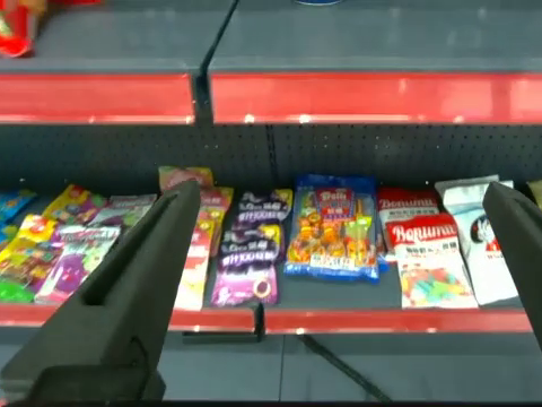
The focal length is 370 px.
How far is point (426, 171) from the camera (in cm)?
76.0
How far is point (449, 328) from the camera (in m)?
0.609
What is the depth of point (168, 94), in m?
0.313
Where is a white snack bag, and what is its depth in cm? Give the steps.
Position in the image: (494, 287)
Edges: (463, 186), (493, 300)
Size in pixels = sqrt((493 - 463)^2 + (300 - 186)^2) = 118 px
Physical size: about 21.0 cm
Distance = focal length * physical size / size in pixels = 370 * 21.0 / 118 = 65.8 cm
